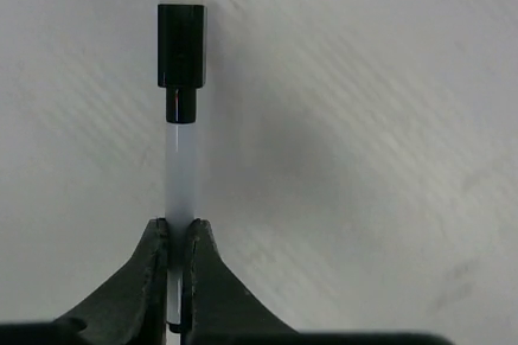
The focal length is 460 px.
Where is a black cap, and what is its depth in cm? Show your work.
Location: (181, 43)
Edges: (158, 49), (205, 49)
Size in pixels = 205 − 158 = 47 px
Real size ≈ 1.3 cm
Distance from the camera = focal length × real size ÷ size in pixels = 460 × 1.3 ÷ 47 = 12.7 cm
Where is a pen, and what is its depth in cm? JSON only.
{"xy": [180, 166], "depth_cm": 15.6}
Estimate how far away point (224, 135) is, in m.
0.17
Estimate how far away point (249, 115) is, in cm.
16.7
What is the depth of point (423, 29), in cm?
15.3
